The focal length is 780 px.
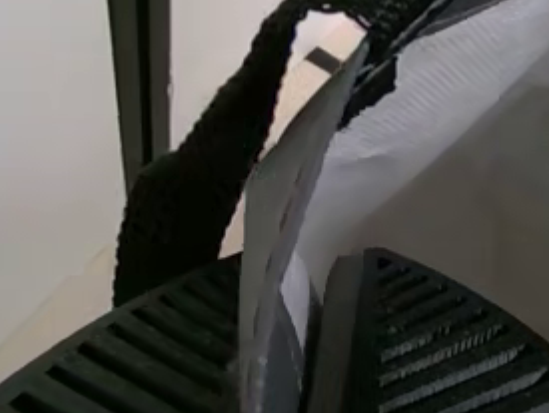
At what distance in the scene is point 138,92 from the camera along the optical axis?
1.388ft

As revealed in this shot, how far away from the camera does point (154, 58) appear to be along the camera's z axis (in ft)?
1.360

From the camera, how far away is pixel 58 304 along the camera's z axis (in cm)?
46.7

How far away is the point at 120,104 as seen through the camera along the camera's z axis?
41.5 cm

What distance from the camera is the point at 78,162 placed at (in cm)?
41.3

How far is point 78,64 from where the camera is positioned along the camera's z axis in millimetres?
364

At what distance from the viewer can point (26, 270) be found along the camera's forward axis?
43.0 cm

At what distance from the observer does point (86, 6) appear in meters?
0.345
